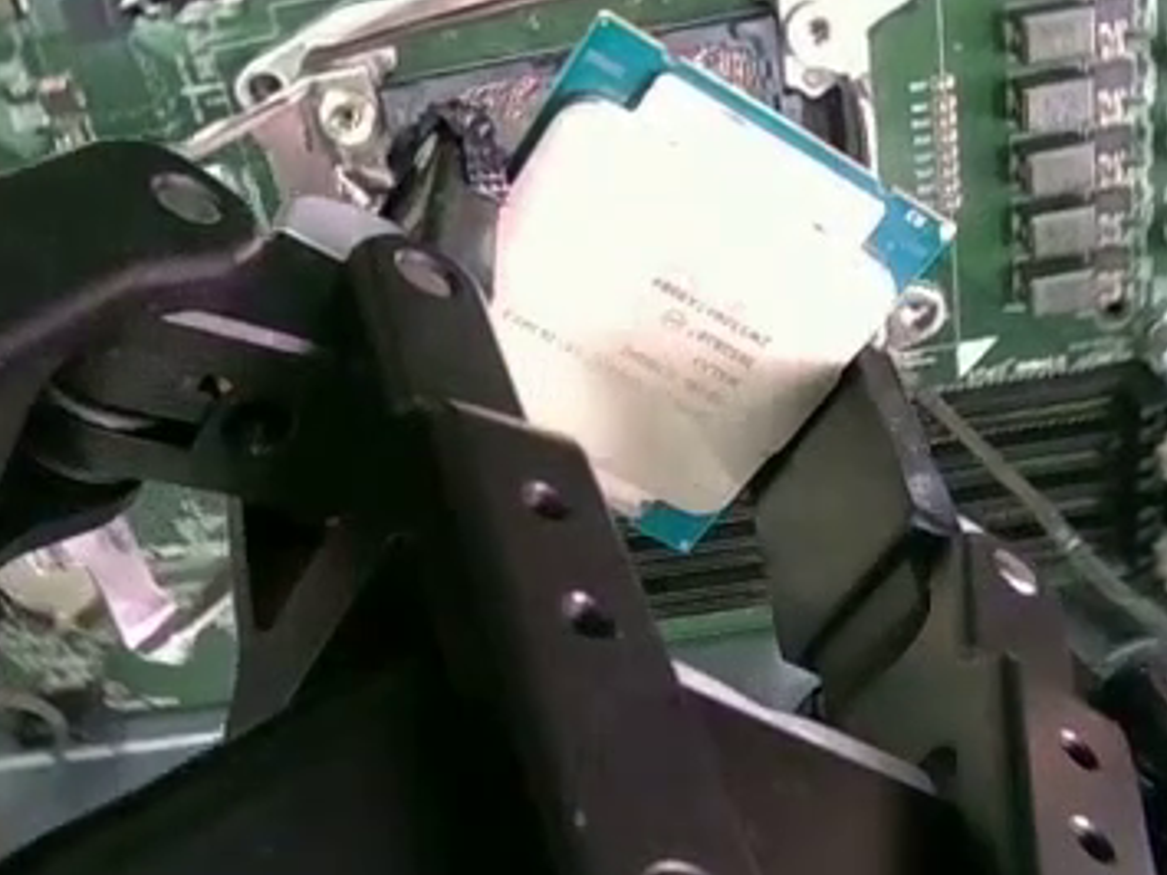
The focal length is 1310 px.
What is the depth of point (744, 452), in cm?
15.2
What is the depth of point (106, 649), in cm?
25.6
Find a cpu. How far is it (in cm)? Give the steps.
Pixel: (701, 314)
Opposite edges: (503, 191), (823, 393)
Span in pixels = √((823 - 503)² + (393 - 191)²) = 378 px
Physical span ≈ 4.3 cm
Distance from the camera = focal length × physical span / span in pixels = 1310 × 4.3 / 378 = 14.9 cm
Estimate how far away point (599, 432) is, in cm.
15.1
